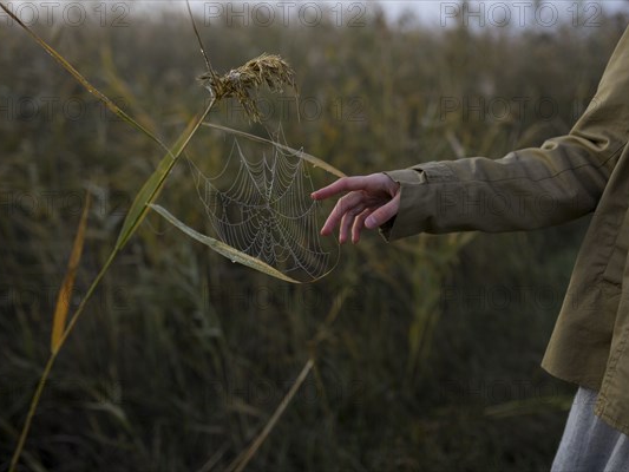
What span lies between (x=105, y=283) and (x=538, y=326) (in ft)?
5.71

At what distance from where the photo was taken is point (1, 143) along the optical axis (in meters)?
3.35

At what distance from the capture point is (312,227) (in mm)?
2514

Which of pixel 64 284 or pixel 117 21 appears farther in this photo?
pixel 117 21

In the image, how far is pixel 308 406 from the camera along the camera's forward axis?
8.07 feet

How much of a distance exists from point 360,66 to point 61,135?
5.71 ft

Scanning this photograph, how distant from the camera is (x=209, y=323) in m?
2.47

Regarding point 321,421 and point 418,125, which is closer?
point 321,421

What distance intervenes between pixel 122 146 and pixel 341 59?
4.34ft

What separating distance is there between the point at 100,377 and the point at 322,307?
2.84 feet

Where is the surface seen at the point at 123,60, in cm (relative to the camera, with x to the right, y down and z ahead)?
(-119, -109, 442)

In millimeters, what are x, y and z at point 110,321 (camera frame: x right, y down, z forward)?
(-754, 316, 2619)

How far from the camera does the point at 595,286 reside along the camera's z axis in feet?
4.27

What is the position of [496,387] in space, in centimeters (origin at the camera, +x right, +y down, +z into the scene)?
(69, 57, 267)

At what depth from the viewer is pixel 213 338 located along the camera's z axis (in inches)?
107

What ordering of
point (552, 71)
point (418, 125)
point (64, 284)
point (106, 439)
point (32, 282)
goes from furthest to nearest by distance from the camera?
point (552, 71) → point (418, 125) → point (32, 282) → point (106, 439) → point (64, 284)

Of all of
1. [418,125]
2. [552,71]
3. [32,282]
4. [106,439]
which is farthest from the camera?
[552,71]

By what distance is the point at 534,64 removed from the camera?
15.2 feet

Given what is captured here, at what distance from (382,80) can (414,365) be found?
1.56 metres

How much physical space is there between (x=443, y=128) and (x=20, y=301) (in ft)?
6.44

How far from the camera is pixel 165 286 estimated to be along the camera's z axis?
266cm

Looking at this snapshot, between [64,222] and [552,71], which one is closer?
[64,222]

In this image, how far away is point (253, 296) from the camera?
2.82 m
